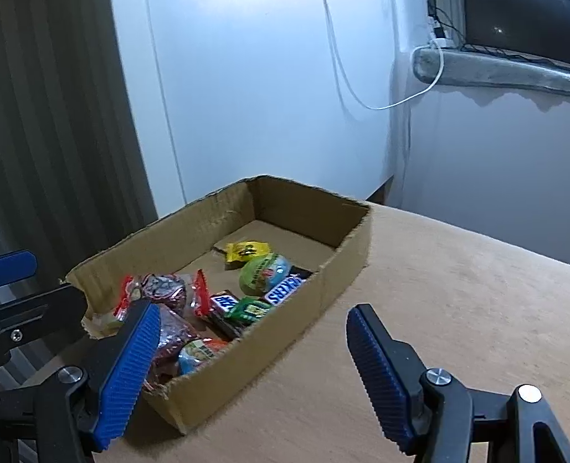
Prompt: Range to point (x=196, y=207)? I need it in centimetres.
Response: Approx. 35.6 cm

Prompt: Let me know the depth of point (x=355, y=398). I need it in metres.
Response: Approx. 0.218 m

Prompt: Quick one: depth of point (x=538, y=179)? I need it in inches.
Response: Approx. 23.7 in

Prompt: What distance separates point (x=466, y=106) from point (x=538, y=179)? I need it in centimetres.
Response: Approx. 23.5 cm

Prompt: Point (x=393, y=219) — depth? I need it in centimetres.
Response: Approx. 41.7 cm

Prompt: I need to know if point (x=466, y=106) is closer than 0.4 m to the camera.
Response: No

